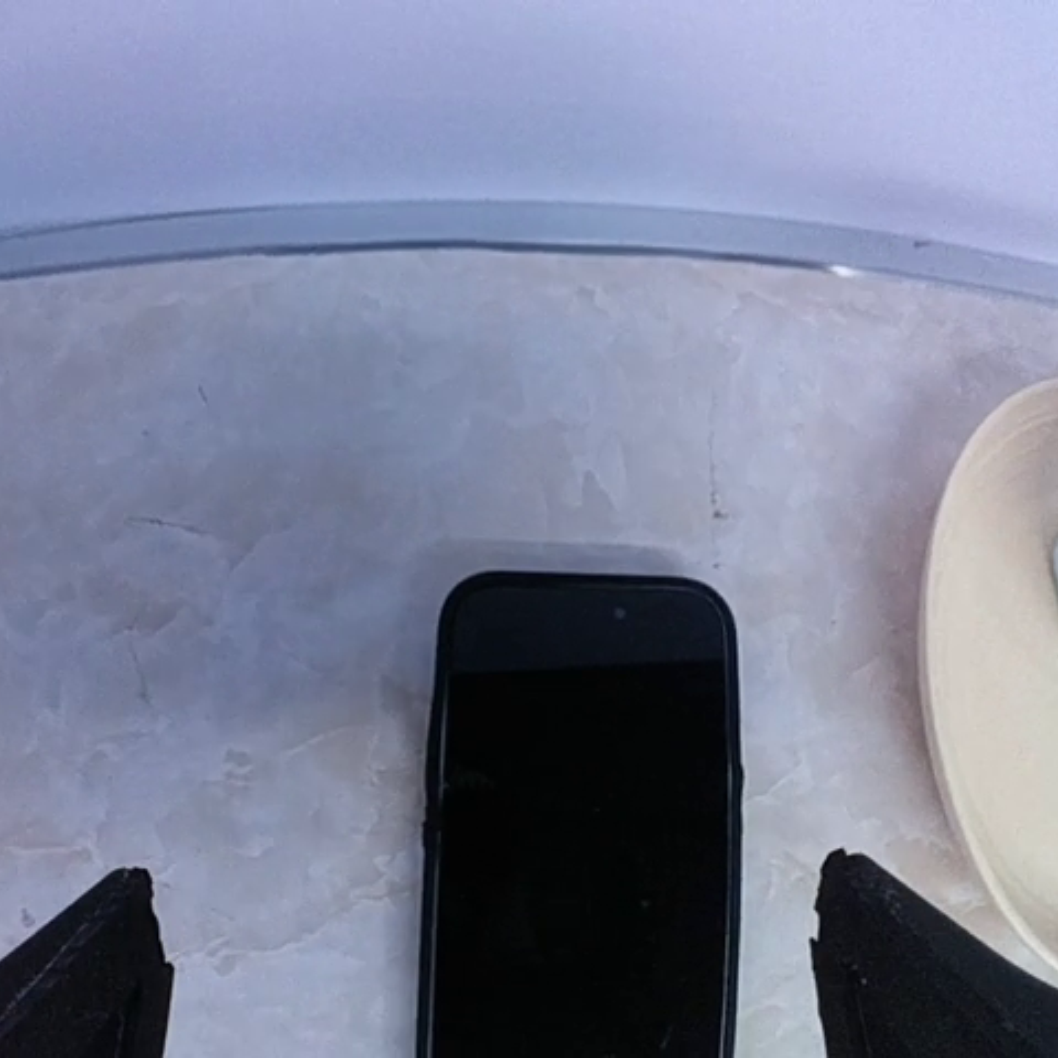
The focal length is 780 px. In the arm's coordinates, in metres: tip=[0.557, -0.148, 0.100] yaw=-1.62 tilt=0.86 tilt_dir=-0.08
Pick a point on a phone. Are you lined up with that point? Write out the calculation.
Phone: at (580, 832)
Spot straight below the gripper: (476, 885)
Offset right in the image ≈ 0.024 m
Offset up in the image ≈ 0.011 m
Image right, in the arm's axes = (cos(yaw), sin(yaw)) = (cos(-1.62), sin(-1.62)) = (-0.049, -0.999)
Image up, in the arm's axes = (-sin(yaw), cos(yaw)) = (0.999, -0.049)
Move = offset right × image right + offset up × image up = 0.024 × (-0.049, -0.999) + 0.011 × (0.999, -0.049) = (0.010, -0.025) m
Goal = tip + move = (0.557, -0.148) + (0.010, -0.025) = (0.567, -0.173) m
Distance to move = √(0.010² + (-0.025)²) = 0.027 m
Lined up (within 0.02 m)? 0.027 ≥ 0.02, so no
